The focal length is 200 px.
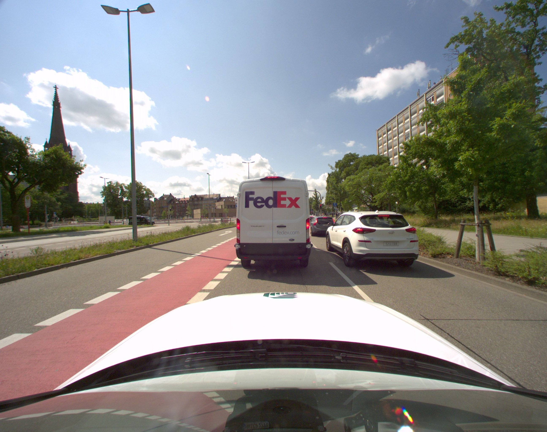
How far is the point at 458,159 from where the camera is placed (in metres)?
5.28

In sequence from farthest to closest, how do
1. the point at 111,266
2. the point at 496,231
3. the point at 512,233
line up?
1. the point at 496,231
2. the point at 512,233
3. the point at 111,266

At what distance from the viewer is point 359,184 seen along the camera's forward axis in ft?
108

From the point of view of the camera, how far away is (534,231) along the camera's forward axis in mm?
9521

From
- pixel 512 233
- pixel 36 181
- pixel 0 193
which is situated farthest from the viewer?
pixel 0 193

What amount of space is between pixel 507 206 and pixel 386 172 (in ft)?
43.7

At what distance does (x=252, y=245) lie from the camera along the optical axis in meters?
5.29

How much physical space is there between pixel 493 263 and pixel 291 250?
4722 millimetres

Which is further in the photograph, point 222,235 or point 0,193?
point 0,193

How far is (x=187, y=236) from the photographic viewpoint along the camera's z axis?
553 inches

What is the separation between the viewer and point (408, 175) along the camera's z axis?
16.5m

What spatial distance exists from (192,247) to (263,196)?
20.6 feet

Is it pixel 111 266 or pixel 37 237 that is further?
pixel 37 237

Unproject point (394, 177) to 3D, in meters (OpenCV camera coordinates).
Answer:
(9.84, -3.11, 17.17)

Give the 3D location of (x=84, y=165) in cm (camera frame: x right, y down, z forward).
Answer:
(-2375, -599, 2514)

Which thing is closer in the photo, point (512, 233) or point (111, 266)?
point (111, 266)

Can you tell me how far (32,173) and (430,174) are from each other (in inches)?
1319

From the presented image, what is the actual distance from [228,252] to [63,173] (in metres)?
27.7

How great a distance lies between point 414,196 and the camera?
56.4ft

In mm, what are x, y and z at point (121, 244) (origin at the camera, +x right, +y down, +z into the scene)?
(-7087, 1342, 9321)

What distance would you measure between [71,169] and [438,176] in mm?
34234

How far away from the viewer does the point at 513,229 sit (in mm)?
10394

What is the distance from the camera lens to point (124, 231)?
24.5 metres
